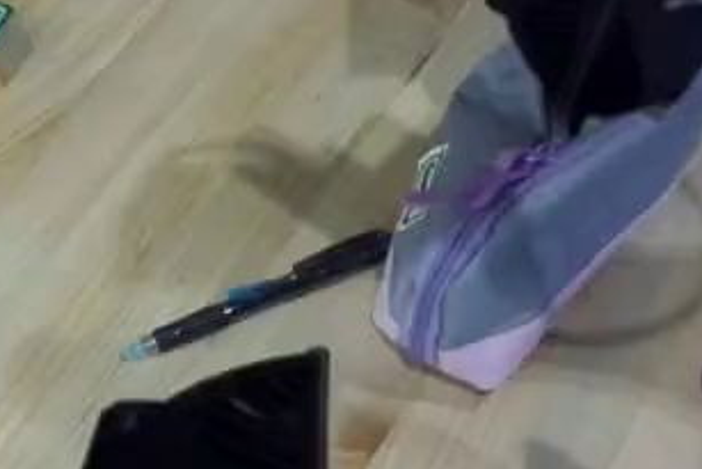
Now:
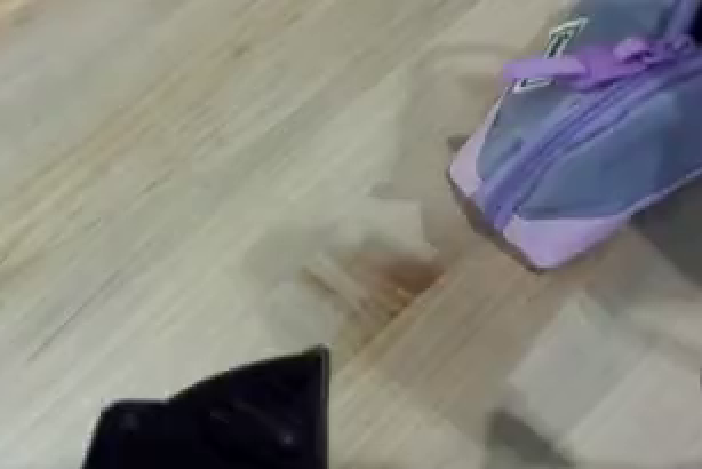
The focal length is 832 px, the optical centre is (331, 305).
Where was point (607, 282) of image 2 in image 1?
[558, 386]
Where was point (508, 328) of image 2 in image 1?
[472, 461]
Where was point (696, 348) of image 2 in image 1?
[665, 430]
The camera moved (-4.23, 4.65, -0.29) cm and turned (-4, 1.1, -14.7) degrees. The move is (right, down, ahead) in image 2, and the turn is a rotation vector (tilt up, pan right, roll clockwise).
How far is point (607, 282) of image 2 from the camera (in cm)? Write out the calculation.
Match in image 1: (558, 386)
Lens distortion: small
Without the rotation = (558, 386) rotated by (4, -1.1, 14.7) degrees = (519, 380)
Disparity in y = 380 - 282 = 98 px
Pixels from centre = 380 - 305 = 75 px
Depth = (focal length × move down - pixels from centre × move ahead) / disparity = (832 × 4.65 - 75 × (-0.29)) / 98 = (3868.8 - (-21.75)) / 98 = 3890.55 / 98 = 39.7 cm
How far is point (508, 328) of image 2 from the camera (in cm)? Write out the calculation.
Match in image 1: (472, 461)
Lens distortion: small
Without the rotation = (472, 461) rotated by (4, -1.1, 14.7) degrees = (418, 430)
Disparity in y = 430 - 328 = 102 px
Pixels from centre = 430 - 305 = 125 px
Depth = (focal length × move down - pixels from centre × move ahead) / disparity = (832 × 4.65 - 125 × (-0.29)) / 102 = (3868.8 - (-36.25)) / 102 = 3905.05 / 102 = 38.3 cm
